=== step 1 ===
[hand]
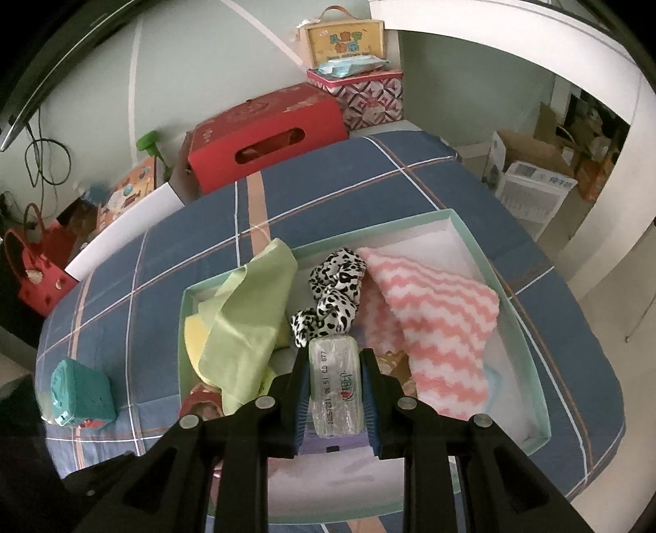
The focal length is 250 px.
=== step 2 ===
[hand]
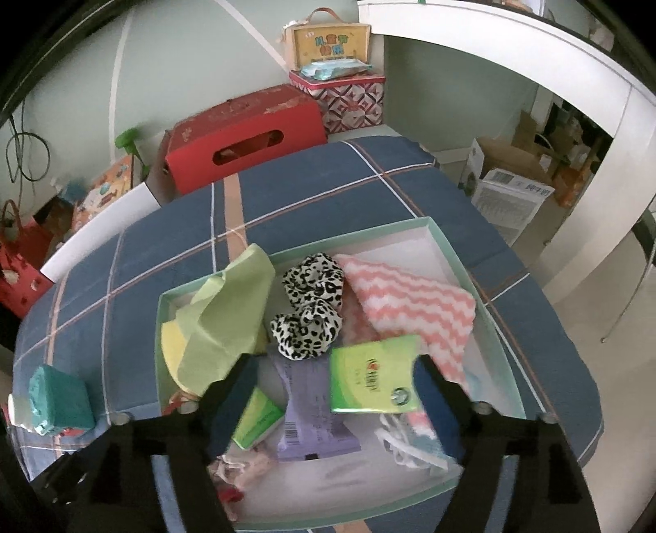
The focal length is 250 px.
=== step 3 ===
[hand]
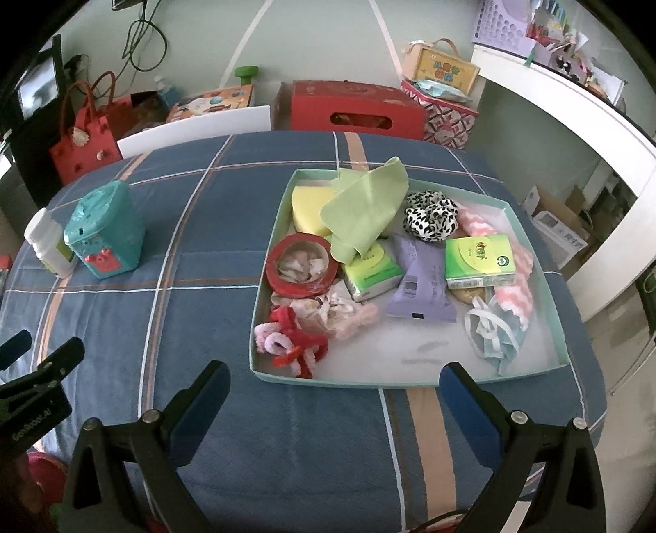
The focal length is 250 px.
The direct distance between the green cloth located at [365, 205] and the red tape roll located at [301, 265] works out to 8 cm.
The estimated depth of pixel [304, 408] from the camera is 17 cm.
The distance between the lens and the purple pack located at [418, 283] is 20 cm.
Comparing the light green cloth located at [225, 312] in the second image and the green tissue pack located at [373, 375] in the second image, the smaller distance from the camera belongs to the green tissue pack.
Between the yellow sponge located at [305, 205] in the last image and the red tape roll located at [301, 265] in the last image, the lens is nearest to the red tape roll.
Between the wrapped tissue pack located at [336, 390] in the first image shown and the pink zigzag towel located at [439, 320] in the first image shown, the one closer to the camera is the wrapped tissue pack.
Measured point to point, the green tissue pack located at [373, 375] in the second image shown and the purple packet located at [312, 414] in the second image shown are 5 cm apart.
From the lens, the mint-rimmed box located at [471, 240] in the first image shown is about 20 cm away.
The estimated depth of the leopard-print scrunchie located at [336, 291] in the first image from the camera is 18 cm.
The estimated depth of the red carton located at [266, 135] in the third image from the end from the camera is 43 cm.
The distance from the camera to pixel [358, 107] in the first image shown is 49 cm.
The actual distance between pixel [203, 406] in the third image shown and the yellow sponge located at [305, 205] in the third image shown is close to 20 cm.
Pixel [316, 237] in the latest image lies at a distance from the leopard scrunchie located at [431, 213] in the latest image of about 12 cm.
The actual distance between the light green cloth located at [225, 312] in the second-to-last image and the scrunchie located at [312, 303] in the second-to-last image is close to 6 cm.
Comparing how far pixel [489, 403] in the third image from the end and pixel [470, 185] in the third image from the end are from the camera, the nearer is pixel [489, 403] in the third image from the end.
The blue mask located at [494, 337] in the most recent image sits 17 cm from the camera.
